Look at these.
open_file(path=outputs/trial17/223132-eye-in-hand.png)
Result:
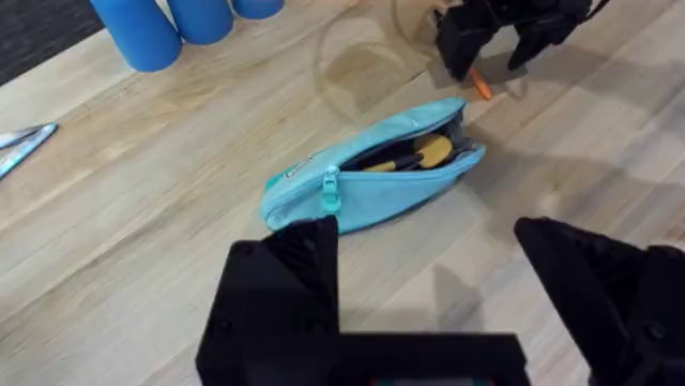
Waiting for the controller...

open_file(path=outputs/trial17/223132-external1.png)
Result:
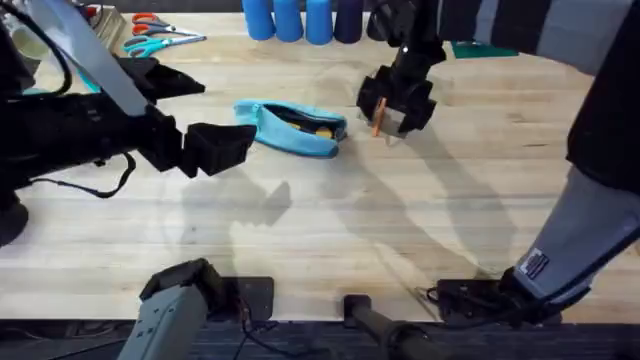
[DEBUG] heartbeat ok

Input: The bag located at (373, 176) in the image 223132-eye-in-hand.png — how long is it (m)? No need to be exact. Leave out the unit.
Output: 0.23
